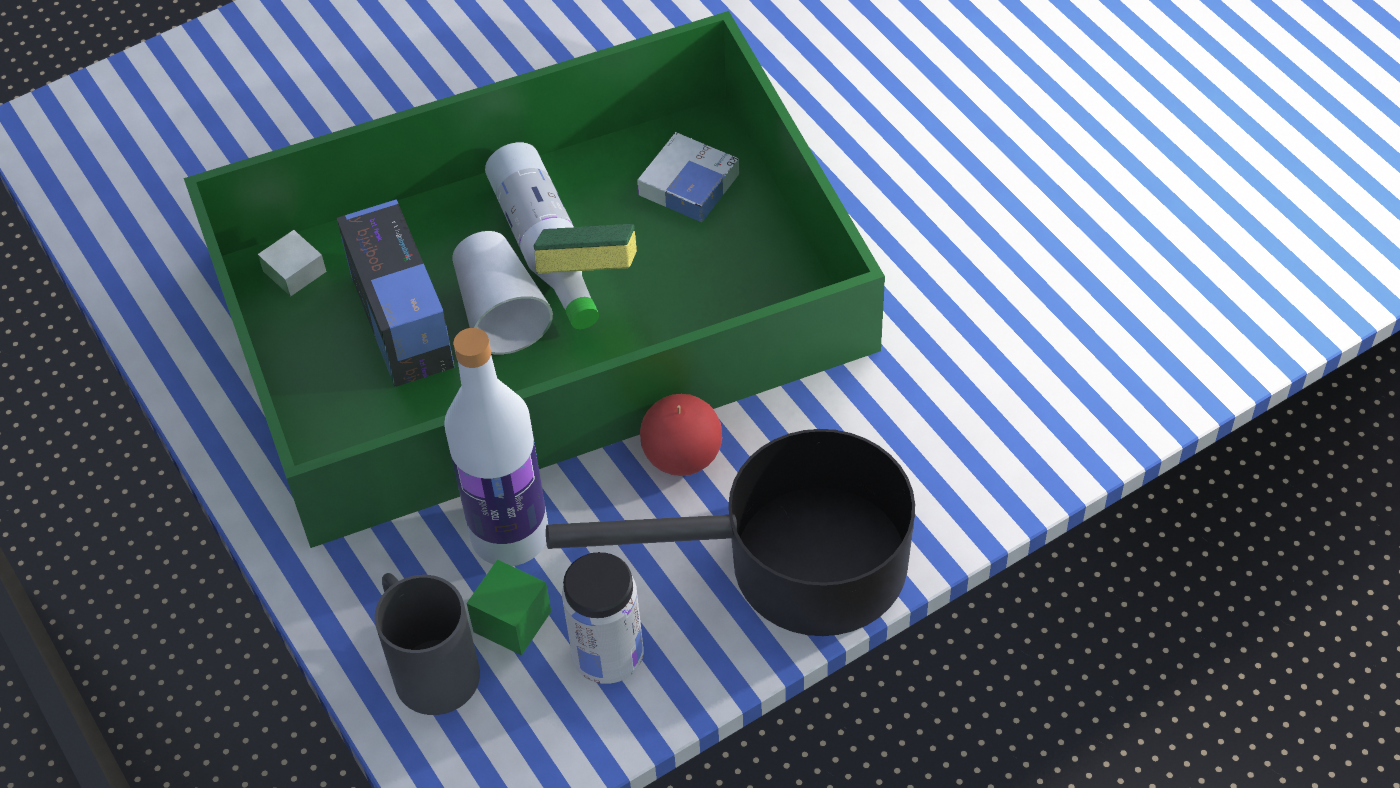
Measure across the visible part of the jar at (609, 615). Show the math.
Real size ≈ 6.3 cm
Edge pixels: (567, 623), (638, 611)
Size in the image = √((638 - 567)² + (623 - 611)²) = 72 px
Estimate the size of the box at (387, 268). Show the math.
Real size ≈ 18.2 cm
Edge pixels: (364, 209), (429, 375)
Size in the image = √((429 - 364)² + (375 - 209)²) = 178 px
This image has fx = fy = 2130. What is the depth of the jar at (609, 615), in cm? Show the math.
Depth = focal length · real size / size in the image = 2130 · 6.3 / 72 = 186.4 cm
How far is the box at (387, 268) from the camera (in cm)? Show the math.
Depth = focal length · real size / size in the image = 2130 · 18.2 / 178 = 217.8 cm
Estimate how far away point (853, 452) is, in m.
2.005
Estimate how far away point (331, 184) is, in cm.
224.5
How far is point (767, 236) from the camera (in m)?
2.253
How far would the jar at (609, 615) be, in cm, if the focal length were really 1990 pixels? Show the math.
Depth = focal length · real size / size in the image = 1990 · 6.3 / 72 = 174.1 cm
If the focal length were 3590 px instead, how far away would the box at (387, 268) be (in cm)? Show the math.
Depth = focal length · real size / size in the image = 3590 · 18.2 / 178 = 367.1 cm
